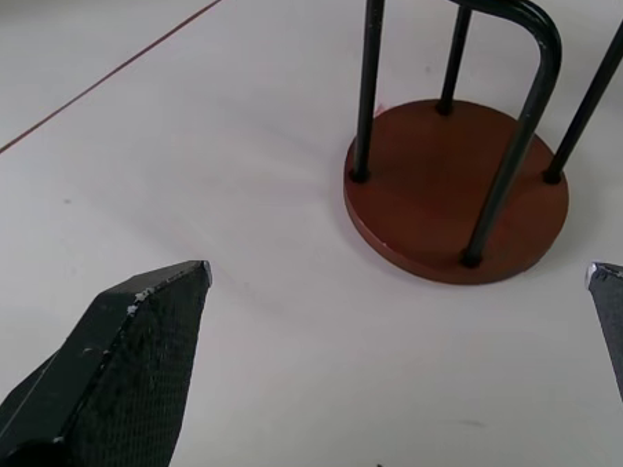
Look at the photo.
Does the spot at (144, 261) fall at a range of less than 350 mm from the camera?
yep
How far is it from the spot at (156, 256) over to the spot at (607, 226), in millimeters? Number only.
191
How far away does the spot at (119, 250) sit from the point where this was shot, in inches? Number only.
8.9
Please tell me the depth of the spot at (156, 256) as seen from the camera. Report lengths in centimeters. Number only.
22.4
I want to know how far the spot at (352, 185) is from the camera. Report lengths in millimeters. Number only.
233
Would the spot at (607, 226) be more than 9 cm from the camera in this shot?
yep
